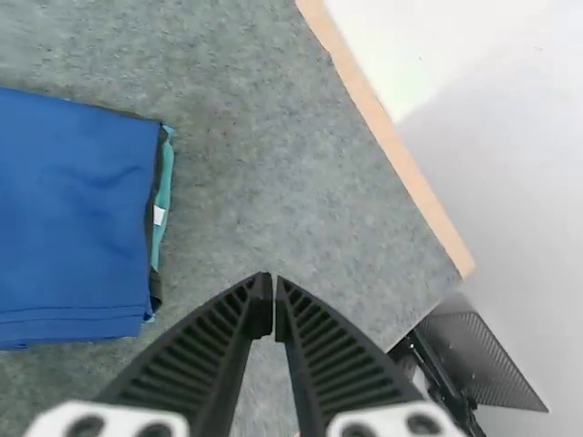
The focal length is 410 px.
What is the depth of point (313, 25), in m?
0.47
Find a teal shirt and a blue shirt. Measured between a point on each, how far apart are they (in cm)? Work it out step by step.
Teal shirt: pixel (161, 214), depth ≈ 31.5 cm
Blue shirt: pixel (68, 218), depth ≈ 26.0 cm
Offset in the image plane ≈ 4.0 cm
Depth offset = 31.5 - 26.0 = 5.5 cm
Straight-line distance = sqrt(offset in the image plane^2 + depth offset^2) = sqrt(4.0^2 + 5.5^2) = 6.8 cm
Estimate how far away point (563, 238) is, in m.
0.62
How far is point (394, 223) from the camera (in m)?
0.44
